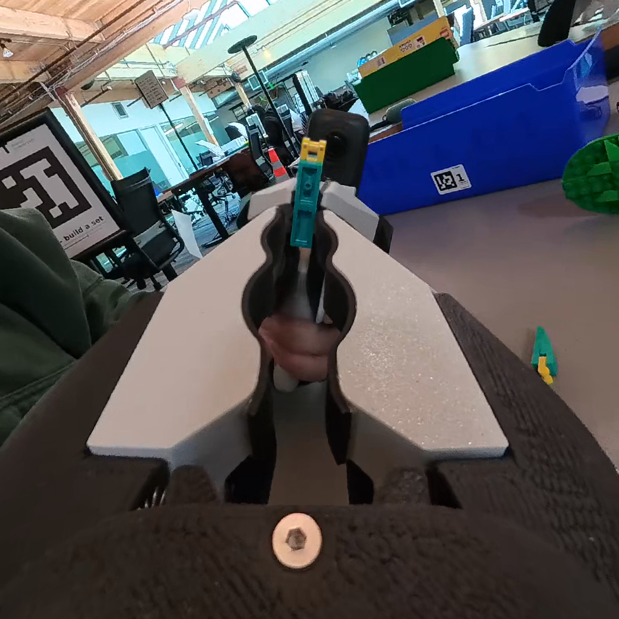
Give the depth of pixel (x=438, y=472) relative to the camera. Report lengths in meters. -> The distance from the camera to pixel (x=438, y=472) is 0.067 m.
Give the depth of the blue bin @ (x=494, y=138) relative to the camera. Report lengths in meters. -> The distance from the camera to the blue bin @ (x=494, y=138) is 0.416 m.
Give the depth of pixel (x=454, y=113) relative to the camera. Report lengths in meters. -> The distance from the camera to pixel (x=454, y=113) is 0.418 m.
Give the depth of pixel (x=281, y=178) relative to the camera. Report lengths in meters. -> The distance from the camera to pixel (x=281, y=178) is 3.442 m.
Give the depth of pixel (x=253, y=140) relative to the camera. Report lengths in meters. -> The distance from the camera to pixel (x=253, y=140) is 4.544 m.
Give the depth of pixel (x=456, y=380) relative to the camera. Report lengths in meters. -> The distance from the camera to pixel (x=456, y=380) is 0.078 m.
